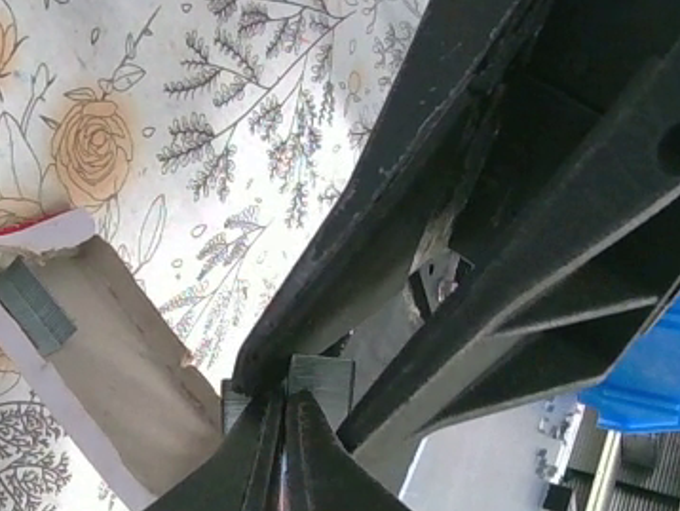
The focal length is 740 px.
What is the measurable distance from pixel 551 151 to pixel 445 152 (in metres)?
0.031

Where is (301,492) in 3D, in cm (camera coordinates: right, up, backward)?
(-0.5, -2.9, -8.9)

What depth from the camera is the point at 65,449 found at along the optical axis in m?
0.189

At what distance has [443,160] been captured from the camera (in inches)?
5.80

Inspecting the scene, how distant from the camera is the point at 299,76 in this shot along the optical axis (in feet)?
0.868

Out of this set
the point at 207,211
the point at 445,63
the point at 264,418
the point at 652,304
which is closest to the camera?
the point at 264,418

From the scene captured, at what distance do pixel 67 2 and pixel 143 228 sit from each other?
0.201 feet

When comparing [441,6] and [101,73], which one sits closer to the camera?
[441,6]

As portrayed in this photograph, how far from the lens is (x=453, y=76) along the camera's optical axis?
5.46 inches

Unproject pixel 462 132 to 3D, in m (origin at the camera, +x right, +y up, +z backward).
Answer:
(0.024, 0.024, -0.147)

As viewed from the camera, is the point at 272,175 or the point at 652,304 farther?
the point at 272,175

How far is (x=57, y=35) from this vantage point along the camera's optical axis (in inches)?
6.80

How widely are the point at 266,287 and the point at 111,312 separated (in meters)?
0.095

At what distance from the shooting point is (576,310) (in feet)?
0.478

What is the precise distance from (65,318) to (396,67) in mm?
212

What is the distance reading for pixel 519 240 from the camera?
0.128m

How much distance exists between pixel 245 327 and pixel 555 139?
133 mm

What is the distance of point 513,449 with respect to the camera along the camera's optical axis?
612 millimetres

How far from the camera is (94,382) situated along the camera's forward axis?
156 mm

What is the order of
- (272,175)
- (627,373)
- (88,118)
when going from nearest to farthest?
(88,118), (272,175), (627,373)

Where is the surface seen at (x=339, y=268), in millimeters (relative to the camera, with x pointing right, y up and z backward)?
(0, -3, -138)

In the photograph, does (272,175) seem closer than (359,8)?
Yes
